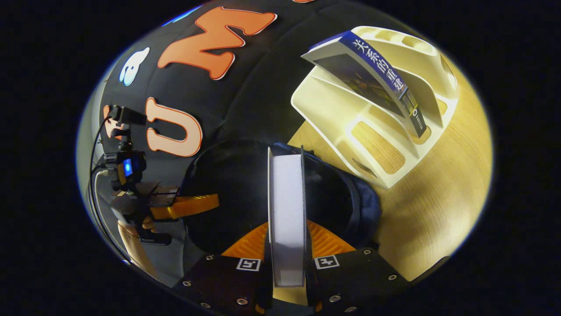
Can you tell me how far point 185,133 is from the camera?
44.5 cm

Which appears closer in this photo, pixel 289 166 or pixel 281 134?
pixel 289 166

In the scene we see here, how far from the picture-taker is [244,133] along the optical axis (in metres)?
0.519

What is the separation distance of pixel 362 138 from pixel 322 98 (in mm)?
146

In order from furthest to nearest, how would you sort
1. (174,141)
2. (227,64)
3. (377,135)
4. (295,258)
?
(174,141) → (227,64) → (377,135) → (295,258)

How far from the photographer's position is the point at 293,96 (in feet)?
0.926

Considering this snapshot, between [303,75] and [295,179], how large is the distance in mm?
453

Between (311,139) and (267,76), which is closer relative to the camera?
(267,76)

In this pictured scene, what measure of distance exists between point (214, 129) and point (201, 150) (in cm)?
12.6

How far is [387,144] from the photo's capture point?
0.238 meters

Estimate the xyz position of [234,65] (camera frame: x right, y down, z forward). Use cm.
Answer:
(-14.7, -34.4, 32.8)

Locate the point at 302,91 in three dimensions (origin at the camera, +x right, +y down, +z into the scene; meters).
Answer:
(0.048, -0.178, 0.275)

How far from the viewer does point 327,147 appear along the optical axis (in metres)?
0.403

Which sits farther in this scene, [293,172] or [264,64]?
[264,64]

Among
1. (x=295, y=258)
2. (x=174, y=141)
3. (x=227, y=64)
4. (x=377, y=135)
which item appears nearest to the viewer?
(x=295, y=258)

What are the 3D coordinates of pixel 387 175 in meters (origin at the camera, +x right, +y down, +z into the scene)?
(0.216, 0.031, 0.223)

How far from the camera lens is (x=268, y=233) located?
0.108 metres

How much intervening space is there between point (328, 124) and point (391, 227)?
29.9 centimetres

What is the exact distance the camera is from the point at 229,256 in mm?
73

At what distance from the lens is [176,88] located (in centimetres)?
31.5

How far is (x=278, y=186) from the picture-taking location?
0.126 m

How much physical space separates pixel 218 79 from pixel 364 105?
17.57 inches

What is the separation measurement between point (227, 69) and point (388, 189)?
0.563m
